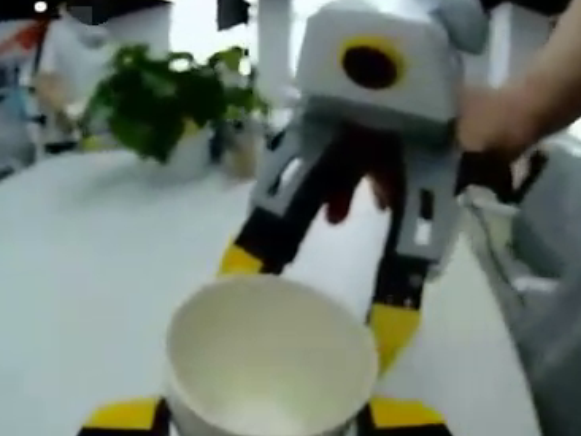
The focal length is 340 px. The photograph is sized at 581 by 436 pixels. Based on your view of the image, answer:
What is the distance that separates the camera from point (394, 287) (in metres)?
0.138

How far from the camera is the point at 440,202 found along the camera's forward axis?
14.6 centimetres

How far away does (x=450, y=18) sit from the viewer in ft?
0.385

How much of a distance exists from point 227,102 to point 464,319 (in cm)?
56.6

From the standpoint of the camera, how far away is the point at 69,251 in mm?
420

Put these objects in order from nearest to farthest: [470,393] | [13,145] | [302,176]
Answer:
[302,176] < [470,393] < [13,145]

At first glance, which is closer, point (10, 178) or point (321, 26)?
point (321, 26)

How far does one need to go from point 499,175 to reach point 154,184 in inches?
25.34

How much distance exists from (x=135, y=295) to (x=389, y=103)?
1.075 feet

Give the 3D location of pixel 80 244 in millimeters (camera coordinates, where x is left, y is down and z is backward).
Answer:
(313, 34, -435)

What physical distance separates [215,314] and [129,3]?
6.251 metres

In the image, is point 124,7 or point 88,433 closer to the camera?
point 88,433

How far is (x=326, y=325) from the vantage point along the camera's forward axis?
12.4 cm

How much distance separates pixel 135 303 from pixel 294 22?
5148 mm

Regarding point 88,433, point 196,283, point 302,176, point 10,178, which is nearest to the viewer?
point 88,433

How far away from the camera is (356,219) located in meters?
0.553

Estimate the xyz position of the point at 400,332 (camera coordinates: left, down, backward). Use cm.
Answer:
(-4.7, 4.6, -12.9)

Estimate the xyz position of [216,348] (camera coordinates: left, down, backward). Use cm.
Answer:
(2.7, 4.8, -11.7)

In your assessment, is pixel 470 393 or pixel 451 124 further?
pixel 470 393

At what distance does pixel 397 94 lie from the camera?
0.132 m

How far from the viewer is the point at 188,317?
110 mm

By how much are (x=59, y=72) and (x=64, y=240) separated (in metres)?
1.020

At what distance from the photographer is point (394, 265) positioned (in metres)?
0.142
